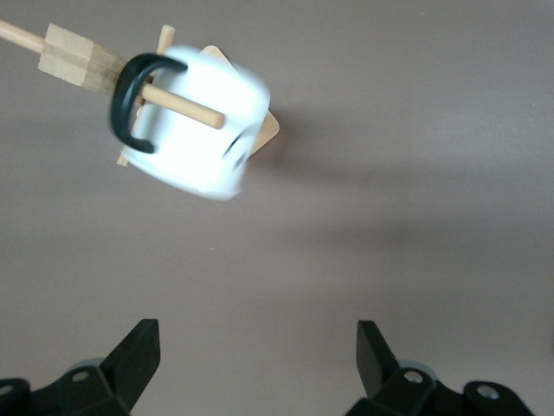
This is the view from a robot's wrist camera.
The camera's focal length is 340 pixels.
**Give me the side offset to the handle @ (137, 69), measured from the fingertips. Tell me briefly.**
Estimate: 3.0 inches to the left.

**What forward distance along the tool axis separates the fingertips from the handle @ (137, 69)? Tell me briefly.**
Roughly 1.9 inches.

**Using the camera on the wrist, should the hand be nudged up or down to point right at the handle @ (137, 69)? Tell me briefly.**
Direction: up.

